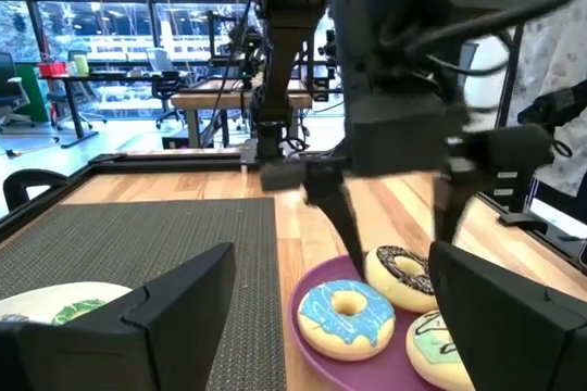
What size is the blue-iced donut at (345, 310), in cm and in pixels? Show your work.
Actual size ≈ 7.8 cm
Edges: (298, 320), (394, 320)
Apparent size = 394 − 298 = 96 px
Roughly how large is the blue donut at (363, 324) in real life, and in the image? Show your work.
Actual size ≈ 6.5 cm
Edges: (316, 287), (379, 331)
Apparent size = √((379 − 316)² + (331 − 287)²) = 77 px
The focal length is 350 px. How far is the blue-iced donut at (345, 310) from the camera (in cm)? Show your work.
Depth = focal length × actual size ÷ apparent size = 350 × 7.8 ÷ 96 = 28.4 cm
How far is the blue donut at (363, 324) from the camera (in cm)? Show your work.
Depth = focal length × actual size ÷ apparent size = 350 × 6.5 ÷ 77 = 29.5 cm
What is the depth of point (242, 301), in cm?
35.7
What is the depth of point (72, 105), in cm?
393.8
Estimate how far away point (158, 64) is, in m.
3.893
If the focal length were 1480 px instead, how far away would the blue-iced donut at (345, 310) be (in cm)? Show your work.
Depth = focal length × actual size ÷ apparent size = 1480 × 7.8 ÷ 96 = 120.2 cm
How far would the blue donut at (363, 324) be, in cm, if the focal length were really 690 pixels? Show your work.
Depth = focal length × actual size ÷ apparent size = 690 × 6.5 ÷ 77 = 58.2 cm
